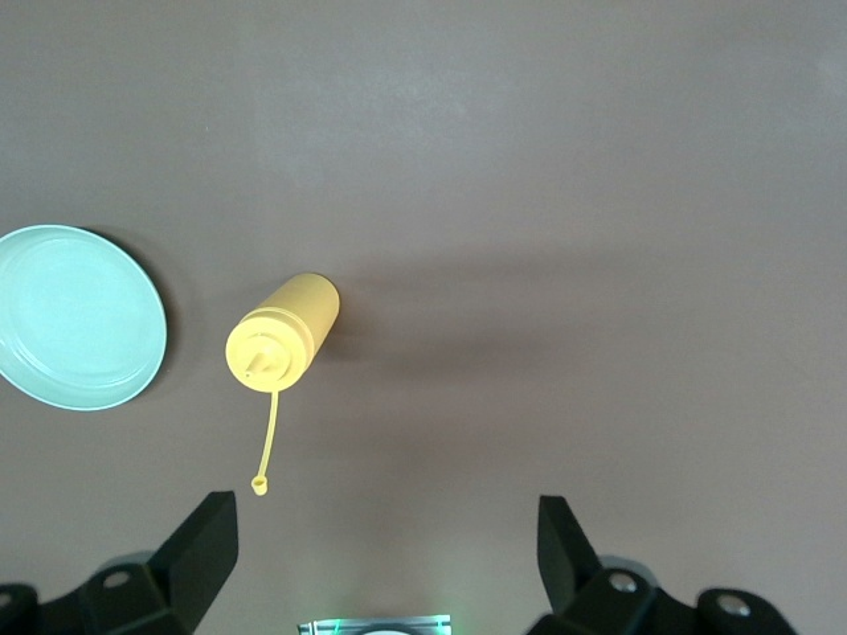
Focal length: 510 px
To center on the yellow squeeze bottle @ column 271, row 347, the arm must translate left.
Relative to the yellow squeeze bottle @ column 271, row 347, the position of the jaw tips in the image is lower.
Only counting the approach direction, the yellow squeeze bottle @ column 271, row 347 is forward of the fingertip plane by 22.0 cm.
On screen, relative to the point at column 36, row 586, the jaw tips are higher.
